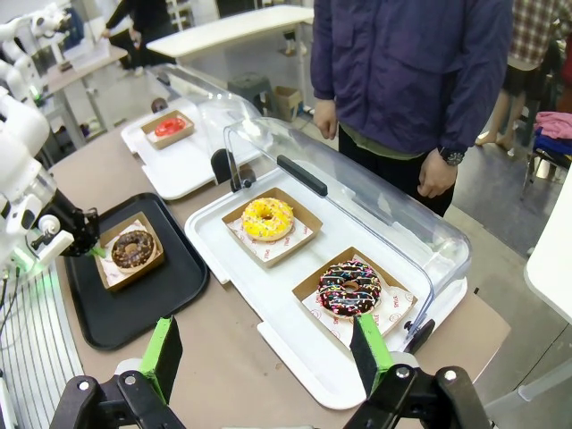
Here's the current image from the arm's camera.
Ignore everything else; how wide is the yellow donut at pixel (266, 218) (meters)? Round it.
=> 0.09 meters
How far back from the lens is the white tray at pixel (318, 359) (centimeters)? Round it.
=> 42 centimeters
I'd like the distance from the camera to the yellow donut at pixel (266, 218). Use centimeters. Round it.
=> 59 centimeters
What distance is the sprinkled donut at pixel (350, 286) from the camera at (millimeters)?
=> 458 millimeters
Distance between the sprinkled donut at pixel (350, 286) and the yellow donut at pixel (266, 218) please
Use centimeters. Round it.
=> 21 centimeters
